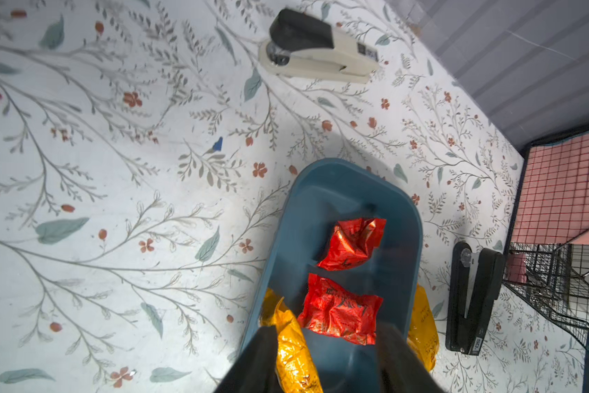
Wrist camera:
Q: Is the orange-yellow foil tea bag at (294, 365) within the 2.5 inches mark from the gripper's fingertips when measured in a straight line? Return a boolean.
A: false
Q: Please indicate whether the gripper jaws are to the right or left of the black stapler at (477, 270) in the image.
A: left
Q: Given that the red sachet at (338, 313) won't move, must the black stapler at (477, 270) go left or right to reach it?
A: left
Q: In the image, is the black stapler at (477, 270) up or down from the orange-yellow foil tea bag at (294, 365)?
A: up
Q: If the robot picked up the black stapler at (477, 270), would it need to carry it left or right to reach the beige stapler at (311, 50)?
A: left
